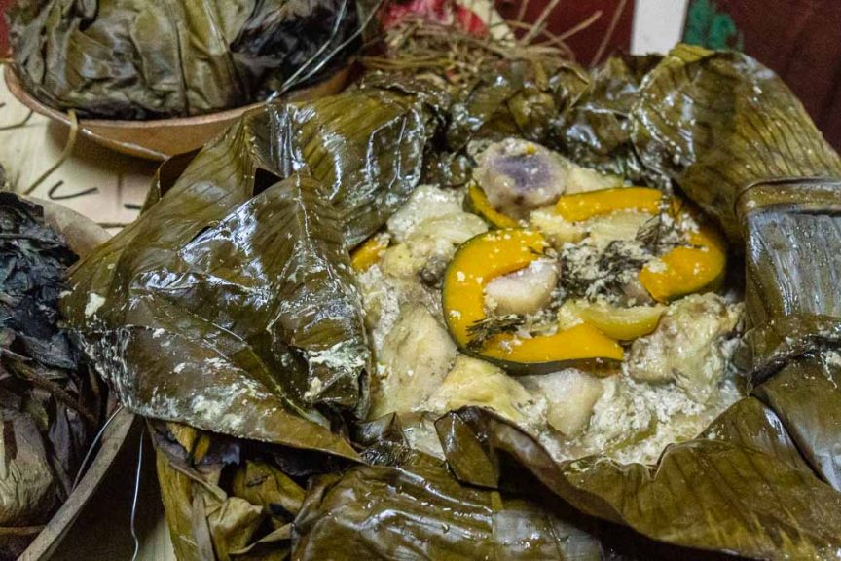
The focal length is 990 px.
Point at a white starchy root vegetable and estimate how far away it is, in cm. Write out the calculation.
Location: (688, 345)
Edge pixels: (640, 381), (741, 304)
Size in the image = √((741 − 640)² + (381 − 304)²) = 127 px
Actual size ≈ 8.6 cm
Depth = focal length × actual size / size in the image = 990 × 8.6 / 127 = 67.0 cm
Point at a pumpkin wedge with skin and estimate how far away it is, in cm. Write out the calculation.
Location: (674, 263)
Edge pixels: (566, 195), (721, 280)
Size in the image = √((721 − 566)² + (280 − 195)²) = 177 px
Actual size ≈ 13.1 cm
Depth = focal length × actual size / size in the image = 990 × 13.1 / 177 = 73.3 cm
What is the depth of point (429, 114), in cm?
78.2
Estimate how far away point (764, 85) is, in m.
0.76
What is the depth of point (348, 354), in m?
0.58
